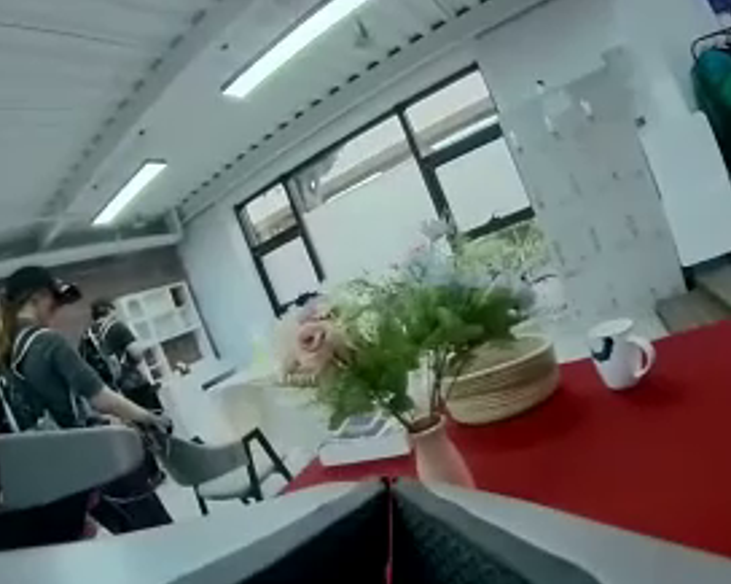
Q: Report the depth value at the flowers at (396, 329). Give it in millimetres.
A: Depth: 354 mm.
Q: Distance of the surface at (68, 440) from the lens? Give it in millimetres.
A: I'd estimate 169 mm.
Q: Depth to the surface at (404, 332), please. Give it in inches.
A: 13.9 in, roughly.
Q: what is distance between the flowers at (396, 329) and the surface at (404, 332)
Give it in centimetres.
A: About 0.7 cm, straight-line.
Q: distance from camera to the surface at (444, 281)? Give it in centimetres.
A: 35.6 cm.
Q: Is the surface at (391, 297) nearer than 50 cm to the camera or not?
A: yes
